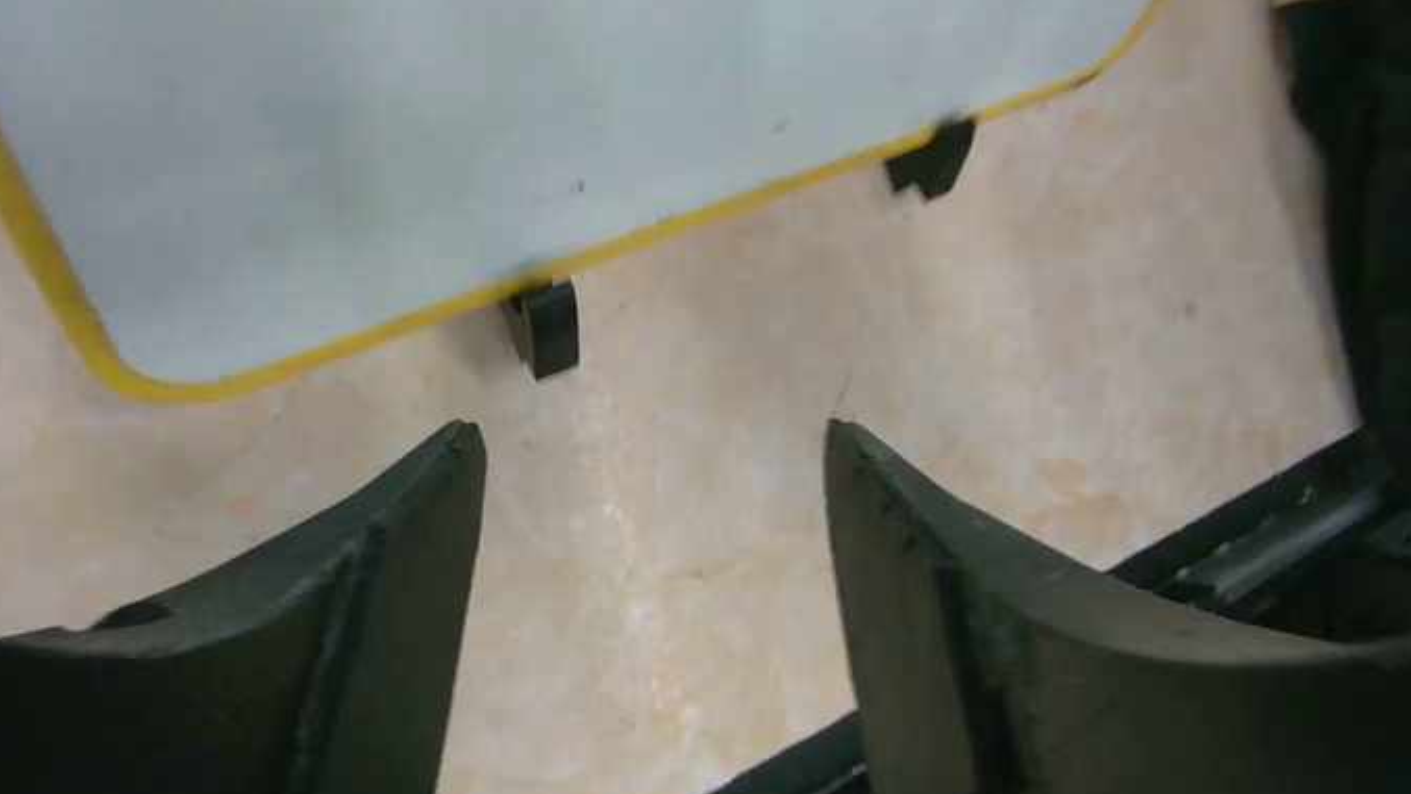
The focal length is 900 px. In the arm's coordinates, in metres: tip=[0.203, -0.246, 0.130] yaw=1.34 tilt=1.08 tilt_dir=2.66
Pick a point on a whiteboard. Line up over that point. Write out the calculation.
Whiteboard: at (374, 59)
Spot straight below the gripper: (480, 452)
Error right in the image ≈ -0.045 m
Error up in the image ≈ 0.068 m
Image right, in the arm's axes = (cos(yaw), sin(yaw)) = (cos(1.34), sin(1.34)) = (0.229, 0.973)
Image up, in the arm's axes = (-sin(yaw), cos(yaw)) = (-0.973, 0.229)
Move = error right · image right + error up · image up = -0.045 · (0.229, 0.973) + 0.068 · (-0.973, 0.229) = (-0.076, -0.028) m
New position = tip + move = (0.203, -0.246) + (-0.076, -0.028) = (0.127, -0.274) m
Distance to move = √((-0.076)² + (-0.028)²) = 0.081 m
Lined up to begin with (within 0.02 m)? 0.081 ≥ 0.02, so no
